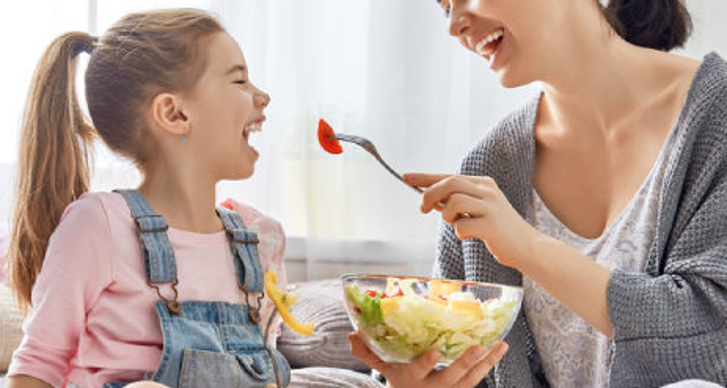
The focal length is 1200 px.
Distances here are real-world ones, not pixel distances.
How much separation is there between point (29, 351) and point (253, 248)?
1.18 ft

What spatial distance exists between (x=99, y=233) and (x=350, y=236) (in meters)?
1.63

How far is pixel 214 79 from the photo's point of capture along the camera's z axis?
1.70 meters

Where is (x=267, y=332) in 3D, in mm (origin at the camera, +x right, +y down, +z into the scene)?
(-131, 189, 1646)

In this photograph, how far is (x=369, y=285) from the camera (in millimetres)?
1404

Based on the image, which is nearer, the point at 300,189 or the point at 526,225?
the point at 526,225

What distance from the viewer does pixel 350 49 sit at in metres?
3.22

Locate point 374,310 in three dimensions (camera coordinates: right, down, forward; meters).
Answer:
(0.01, 0.13, 1.37)

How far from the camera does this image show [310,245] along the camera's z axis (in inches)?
119

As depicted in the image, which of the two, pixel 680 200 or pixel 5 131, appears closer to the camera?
pixel 680 200

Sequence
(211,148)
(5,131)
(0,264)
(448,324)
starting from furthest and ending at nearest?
(5,131), (0,264), (211,148), (448,324)

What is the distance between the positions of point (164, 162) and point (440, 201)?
0.44m

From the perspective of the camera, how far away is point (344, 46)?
10.5 ft

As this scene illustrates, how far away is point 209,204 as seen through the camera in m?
1.69

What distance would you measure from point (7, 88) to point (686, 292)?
1.88 metres

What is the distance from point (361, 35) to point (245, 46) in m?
0.36

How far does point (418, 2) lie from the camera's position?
3.32 metres

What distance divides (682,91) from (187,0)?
1.62m

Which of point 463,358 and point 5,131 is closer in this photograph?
point 463,358

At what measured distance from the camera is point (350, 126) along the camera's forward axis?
321 centimetres

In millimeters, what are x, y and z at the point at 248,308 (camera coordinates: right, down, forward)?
(-156, 156, 1641)

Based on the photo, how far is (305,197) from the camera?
308cm

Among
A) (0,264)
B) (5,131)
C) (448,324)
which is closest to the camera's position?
(448,324)
